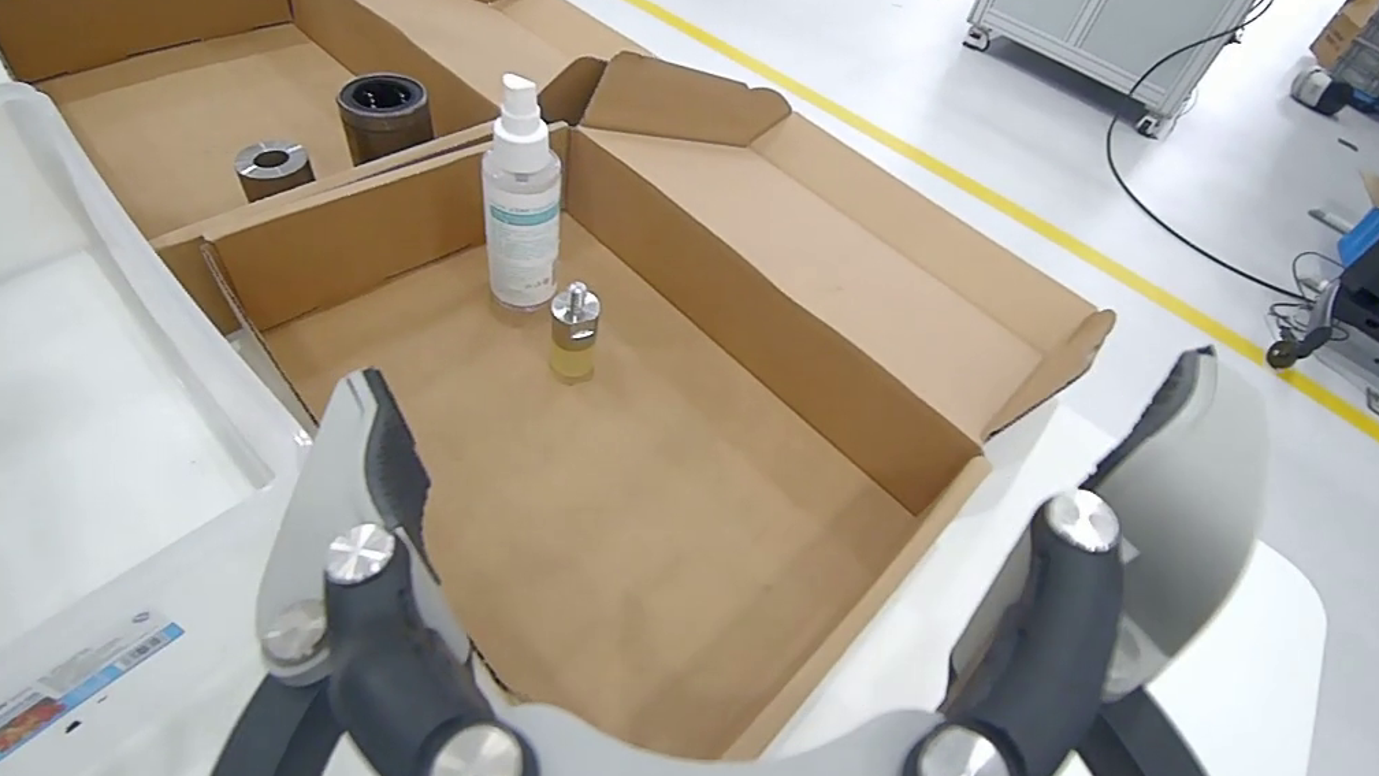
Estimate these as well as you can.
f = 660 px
<question>the white spray bottle, width
(Unit: inches) Answer in JSON.</question>
<answer>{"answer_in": 1.6}</answer>
<question>From the dark cylinder at column 376, row 118, how far is the white spray bottle at column 523, row 193 in inches? Answer in JSON.</question>
<answer>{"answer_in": 5.0}</answer>
<question>What's the z-distance of the dark cylinder from the camera in inches? Answer in JSON.</question>
<answer>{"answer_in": 15.0}</answer>
